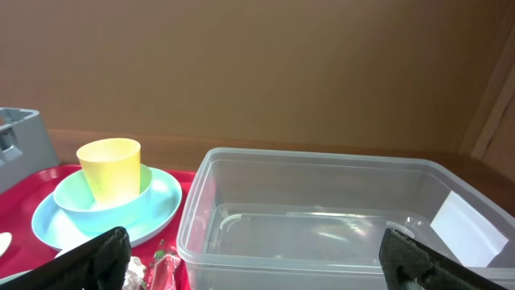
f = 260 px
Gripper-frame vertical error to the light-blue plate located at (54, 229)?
down by 0.159 m

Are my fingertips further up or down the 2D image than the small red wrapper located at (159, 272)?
up

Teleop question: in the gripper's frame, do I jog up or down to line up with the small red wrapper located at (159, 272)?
down

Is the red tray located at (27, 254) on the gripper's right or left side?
left

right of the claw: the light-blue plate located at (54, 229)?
no

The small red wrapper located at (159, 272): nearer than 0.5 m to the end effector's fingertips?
yes

